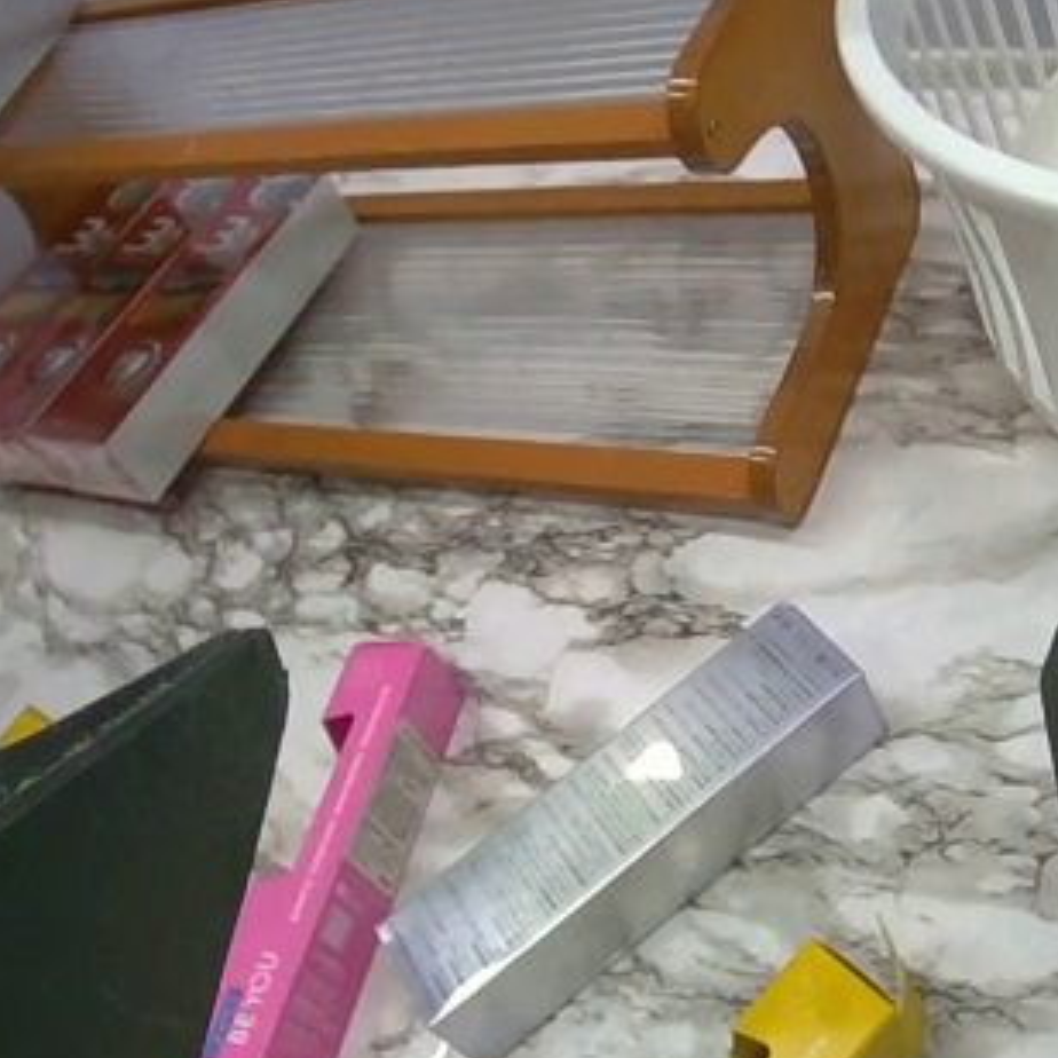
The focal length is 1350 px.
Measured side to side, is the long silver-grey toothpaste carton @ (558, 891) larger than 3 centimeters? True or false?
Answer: true
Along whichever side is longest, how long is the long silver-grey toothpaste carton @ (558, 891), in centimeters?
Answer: 16.5 centimeters
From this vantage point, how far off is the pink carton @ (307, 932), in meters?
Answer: 0.429 meters
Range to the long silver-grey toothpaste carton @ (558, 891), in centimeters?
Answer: 40.8 centimeters
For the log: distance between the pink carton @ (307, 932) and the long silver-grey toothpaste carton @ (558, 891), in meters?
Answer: 0.088 meters
